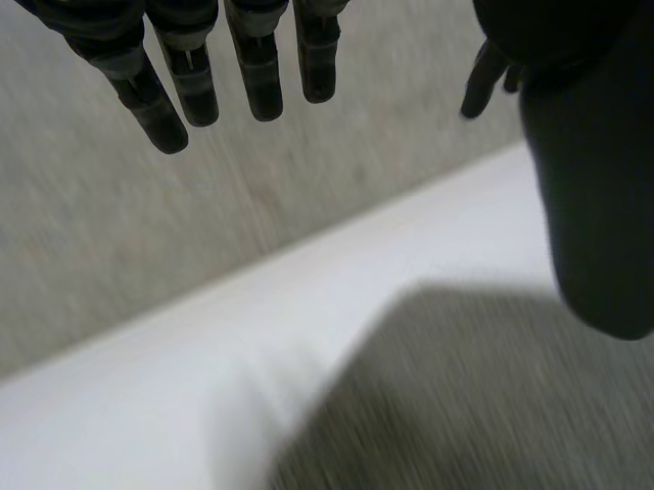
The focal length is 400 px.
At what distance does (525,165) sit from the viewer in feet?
2.280

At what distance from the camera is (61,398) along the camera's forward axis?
446mm

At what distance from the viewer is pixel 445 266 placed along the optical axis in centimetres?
42.8

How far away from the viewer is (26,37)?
51.2 centimetres

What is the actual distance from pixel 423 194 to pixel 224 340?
1.513 ft

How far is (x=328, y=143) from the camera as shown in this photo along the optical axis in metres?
0.701

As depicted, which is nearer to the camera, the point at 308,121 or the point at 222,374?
the point at 222,374

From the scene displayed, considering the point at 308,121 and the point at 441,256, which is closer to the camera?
the point at 441,256

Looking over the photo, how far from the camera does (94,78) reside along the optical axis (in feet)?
1.795

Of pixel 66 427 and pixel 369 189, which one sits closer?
pixel 66 427

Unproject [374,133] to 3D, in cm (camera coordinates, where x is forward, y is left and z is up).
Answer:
(73.3, -8.5, 21.1)

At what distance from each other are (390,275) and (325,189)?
0.302m

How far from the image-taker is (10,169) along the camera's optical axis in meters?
0.528

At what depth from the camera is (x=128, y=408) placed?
37.3 centimetres

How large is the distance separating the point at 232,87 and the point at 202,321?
0.360 meters

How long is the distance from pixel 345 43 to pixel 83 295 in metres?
0.583

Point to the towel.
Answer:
[491,408]

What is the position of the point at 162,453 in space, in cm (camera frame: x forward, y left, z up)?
(29.6, 12.3, -15.3)
